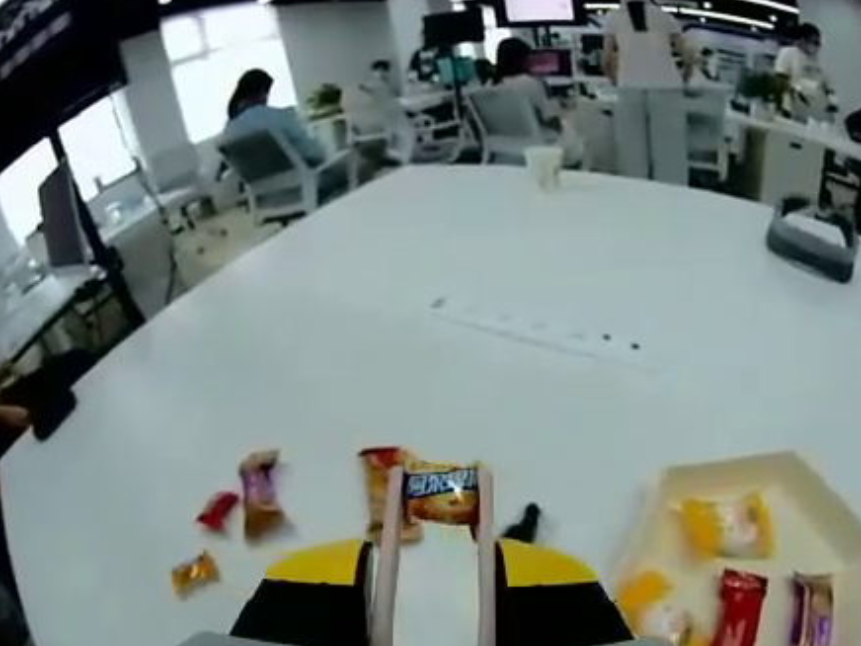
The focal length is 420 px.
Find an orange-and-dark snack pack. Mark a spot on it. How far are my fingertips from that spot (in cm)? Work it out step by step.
Where the fingertips would meet: at (465, 519), depth: about 12.8 cm
Orange-and-dark snack pack: at (439, 490), depth: about 12.4 cm
Forward = object depth - fingertip depth = 12.4 - 12.8 = -0.4 cm
Right of the fingertips: about -0.9 cm
Down from the fingertips: about -1.2 cm
Distance = sqrt(forward^2 + right^2 + down^2) = sqrt((-0.4)^2 + (-0.9)^2 + (-1.2)^2) = 1.6 cm
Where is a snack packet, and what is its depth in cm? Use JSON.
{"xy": [721, 526], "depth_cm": 20.2}
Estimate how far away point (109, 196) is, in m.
3.137
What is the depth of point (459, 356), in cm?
41.2
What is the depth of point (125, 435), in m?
0.395
